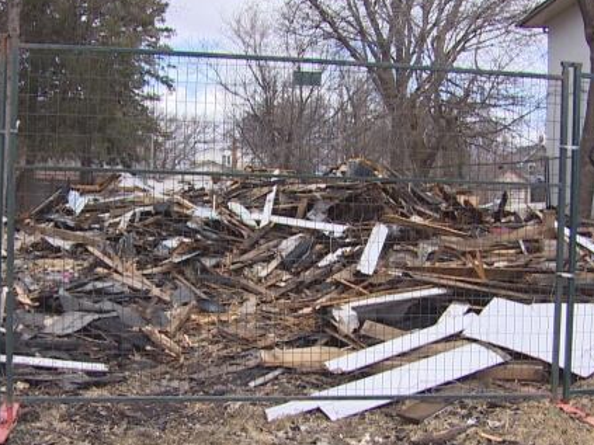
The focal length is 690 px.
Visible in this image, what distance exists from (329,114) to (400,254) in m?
2.02

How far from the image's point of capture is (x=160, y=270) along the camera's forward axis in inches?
285

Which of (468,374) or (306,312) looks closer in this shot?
(468,374)

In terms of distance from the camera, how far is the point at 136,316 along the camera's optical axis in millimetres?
6051

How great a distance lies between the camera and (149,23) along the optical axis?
23184 millimetres

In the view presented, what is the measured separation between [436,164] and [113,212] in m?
4.65

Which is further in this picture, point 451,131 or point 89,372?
point 451,131

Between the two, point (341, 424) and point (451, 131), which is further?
point (451, 131)

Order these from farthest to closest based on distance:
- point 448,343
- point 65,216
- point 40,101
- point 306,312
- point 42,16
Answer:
point 42,16 > point 65,216 > point 306,312 > point 448,343 > point 40,101

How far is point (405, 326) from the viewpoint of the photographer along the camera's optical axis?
19.4ft

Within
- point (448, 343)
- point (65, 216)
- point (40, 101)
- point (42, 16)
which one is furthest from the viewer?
point (42, 16)

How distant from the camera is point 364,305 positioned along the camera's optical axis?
5819 mm

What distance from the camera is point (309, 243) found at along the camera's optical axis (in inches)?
298

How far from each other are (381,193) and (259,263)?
1649 mm

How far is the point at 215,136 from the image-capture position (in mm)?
4792

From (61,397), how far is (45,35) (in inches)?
759

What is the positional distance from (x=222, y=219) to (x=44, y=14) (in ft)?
51.7

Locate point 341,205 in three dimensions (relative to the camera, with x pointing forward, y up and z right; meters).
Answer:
(8.24, 0.20, 0.53)

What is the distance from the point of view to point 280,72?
5.44m

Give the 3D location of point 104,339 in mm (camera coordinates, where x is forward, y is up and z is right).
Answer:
(5663, -971, -1604)

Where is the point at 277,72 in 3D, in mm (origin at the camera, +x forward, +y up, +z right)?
(5434, 1187, -158)

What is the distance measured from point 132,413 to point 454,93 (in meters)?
4.56

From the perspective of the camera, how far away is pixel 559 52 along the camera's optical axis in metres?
21.4
